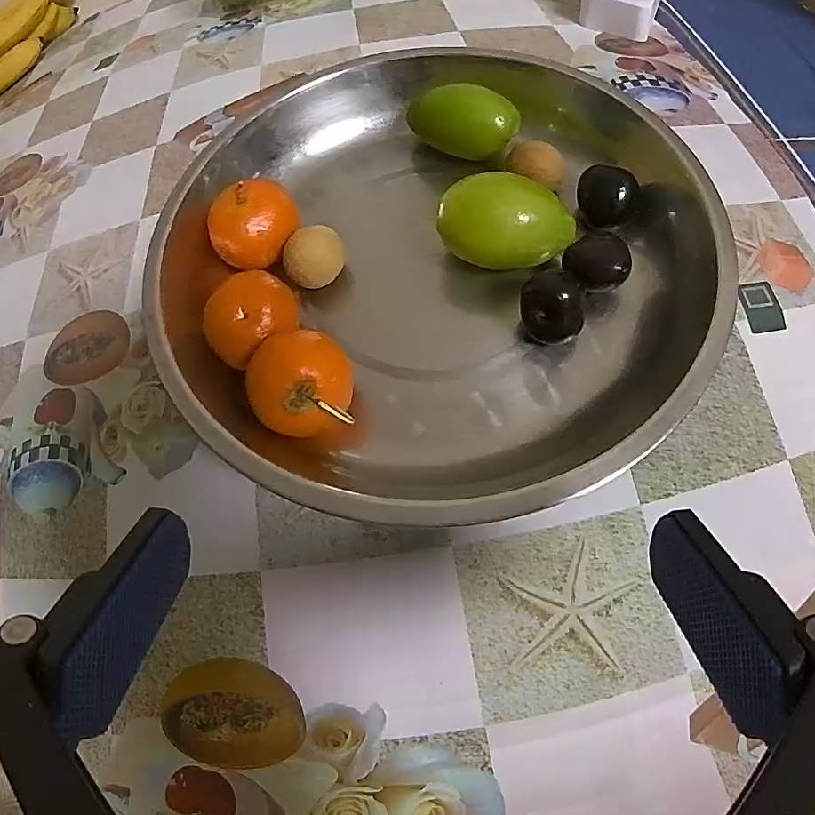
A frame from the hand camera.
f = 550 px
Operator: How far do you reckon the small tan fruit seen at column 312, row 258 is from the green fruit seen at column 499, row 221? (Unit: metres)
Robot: 0.074 m
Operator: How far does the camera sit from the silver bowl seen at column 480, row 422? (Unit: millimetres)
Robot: 193 mm
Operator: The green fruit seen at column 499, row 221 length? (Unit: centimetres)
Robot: 5.3 cm
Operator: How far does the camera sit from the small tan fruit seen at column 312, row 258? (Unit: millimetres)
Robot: 210 mm
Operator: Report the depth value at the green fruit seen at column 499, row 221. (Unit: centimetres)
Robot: 19.6 cm
